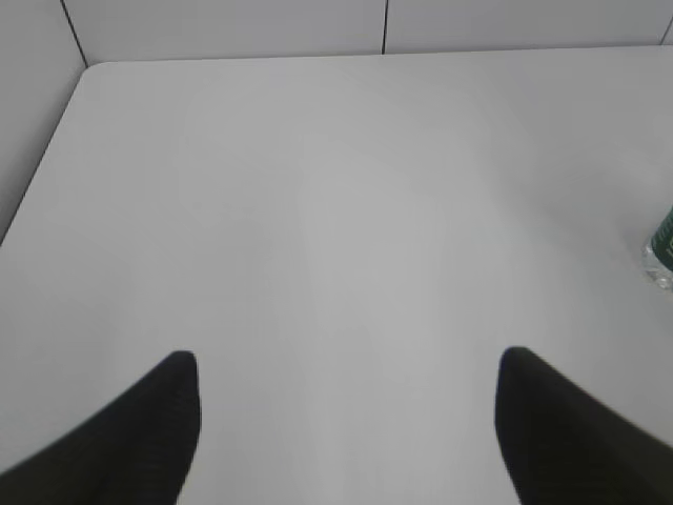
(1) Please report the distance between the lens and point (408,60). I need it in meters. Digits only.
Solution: 0.696
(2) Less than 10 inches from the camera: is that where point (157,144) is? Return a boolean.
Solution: False
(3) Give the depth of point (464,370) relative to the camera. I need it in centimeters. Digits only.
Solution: 39.4
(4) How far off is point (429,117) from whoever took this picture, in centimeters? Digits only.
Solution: 61.1
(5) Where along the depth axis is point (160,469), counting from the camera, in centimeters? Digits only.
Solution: 9.3
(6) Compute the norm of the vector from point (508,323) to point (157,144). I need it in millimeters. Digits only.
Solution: 409
